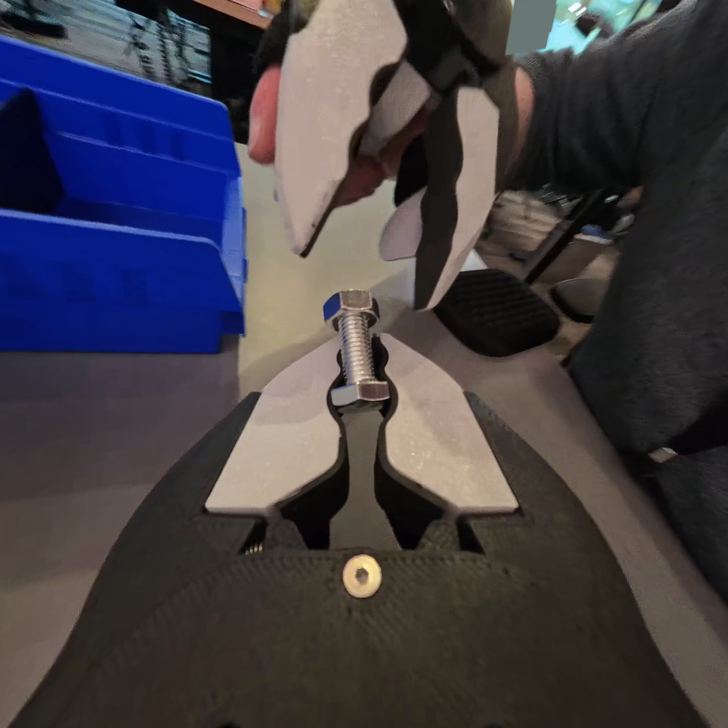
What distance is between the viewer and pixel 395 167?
165mm

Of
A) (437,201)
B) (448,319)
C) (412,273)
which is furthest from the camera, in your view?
(412,273)

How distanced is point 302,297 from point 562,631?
28.8 cm

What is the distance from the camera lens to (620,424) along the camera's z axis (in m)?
0.287

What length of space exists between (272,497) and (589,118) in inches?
15.74

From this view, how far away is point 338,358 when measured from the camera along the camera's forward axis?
11.0cm

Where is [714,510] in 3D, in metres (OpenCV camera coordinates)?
(0.257, 0.108, 0.224)

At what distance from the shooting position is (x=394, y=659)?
0.041m

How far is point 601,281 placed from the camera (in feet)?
1.512

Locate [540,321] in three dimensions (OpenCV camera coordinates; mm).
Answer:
(214, -51, 370)

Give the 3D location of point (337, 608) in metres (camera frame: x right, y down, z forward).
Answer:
(-0.004, 0.036, 0.045)

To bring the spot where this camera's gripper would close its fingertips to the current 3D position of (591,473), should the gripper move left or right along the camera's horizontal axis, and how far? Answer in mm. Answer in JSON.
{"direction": "right", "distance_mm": 200}

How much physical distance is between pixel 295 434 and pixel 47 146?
13.98 inches

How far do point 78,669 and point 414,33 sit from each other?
191 millimetres

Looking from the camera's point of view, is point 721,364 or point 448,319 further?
point 448,319

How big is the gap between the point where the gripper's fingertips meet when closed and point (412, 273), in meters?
0.276

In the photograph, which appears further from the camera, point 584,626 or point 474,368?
point 474,368

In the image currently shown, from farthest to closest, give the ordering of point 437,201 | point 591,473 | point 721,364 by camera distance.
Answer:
point 591,473 > point 721,364 > point 437,201

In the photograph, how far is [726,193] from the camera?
0.216 metres

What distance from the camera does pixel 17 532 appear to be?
139mm

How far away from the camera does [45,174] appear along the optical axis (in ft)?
0.812

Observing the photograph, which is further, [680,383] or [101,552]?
[680,383]

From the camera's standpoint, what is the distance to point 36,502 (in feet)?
0.483

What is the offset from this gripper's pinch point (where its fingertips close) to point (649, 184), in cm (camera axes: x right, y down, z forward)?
(26.0, -15.3, 13.5)

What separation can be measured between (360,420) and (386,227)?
135 millimetres

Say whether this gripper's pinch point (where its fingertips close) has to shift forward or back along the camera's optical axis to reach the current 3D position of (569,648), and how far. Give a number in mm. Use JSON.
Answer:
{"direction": "back", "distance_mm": 101}

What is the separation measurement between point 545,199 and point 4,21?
17.075ft
